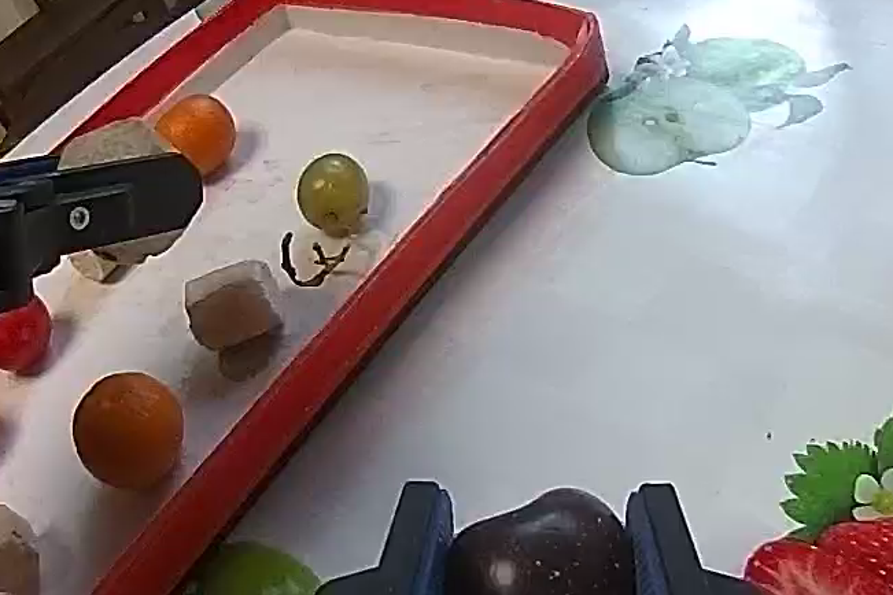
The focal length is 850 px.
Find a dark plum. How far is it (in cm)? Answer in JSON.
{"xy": [537, 588], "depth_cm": 10.8}
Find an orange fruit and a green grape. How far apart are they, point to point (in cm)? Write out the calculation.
Orange fruit: pixel (125, 427), depth ~ 22.0 cm
Green grape: pixel (331, 192), depth ~ 27.9 cm
Offset in the image plane ~ 8.7 cm
Depth offset = 27.9 - 22.0 = 5.9 cm
Total distance = sqrt(offset in the image plane**2 + depth offset**2) = sqrt(8.7**2 + 5.9**2) = 10.5 cm
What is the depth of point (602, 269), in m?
0.26
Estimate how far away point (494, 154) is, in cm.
26.4
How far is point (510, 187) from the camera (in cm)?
28.9
